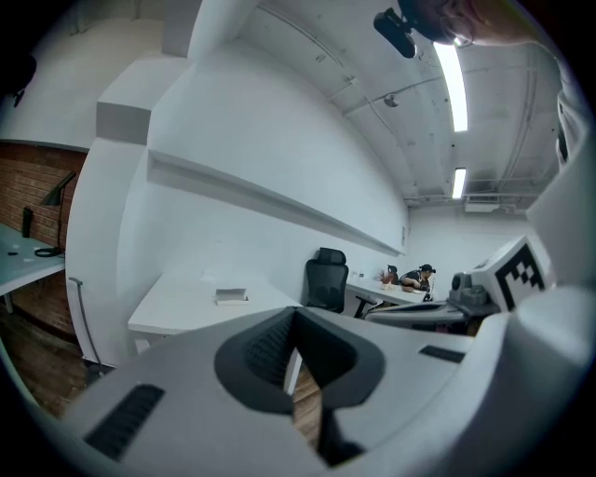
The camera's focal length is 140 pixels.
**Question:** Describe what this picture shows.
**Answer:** A fisheye view past a gripper's dark jaws shows a bright room with white walls, white tables, a black office chair and people in the background.

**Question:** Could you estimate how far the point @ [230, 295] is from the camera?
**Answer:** I'd estimate 665 mm.

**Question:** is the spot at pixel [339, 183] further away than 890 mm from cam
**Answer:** yes

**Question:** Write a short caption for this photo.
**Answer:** Gripper view of a white-walled workspace

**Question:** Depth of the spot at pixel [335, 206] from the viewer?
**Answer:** 1479 mm from the camera.

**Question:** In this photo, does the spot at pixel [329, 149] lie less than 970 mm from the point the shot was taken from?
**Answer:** no

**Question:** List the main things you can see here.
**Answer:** Gripper jaws, white tables, a black office chair, a black-and-white square marker, ceiling lights, a brick wall, a desk lamp and people.

